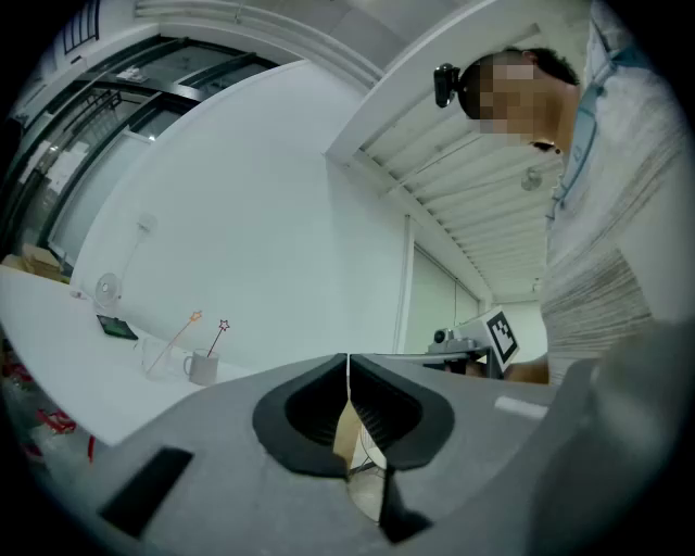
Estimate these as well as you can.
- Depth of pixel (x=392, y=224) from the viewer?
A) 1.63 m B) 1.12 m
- A
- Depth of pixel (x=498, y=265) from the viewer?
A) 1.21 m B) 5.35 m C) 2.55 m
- C
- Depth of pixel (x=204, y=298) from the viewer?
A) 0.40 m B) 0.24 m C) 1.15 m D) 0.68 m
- D
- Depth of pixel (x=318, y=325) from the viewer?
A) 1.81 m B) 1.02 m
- B
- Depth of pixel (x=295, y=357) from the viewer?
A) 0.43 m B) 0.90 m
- B
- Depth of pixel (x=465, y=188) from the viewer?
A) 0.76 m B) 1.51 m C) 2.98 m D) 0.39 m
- B
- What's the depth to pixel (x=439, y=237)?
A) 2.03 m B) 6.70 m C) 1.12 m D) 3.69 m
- A
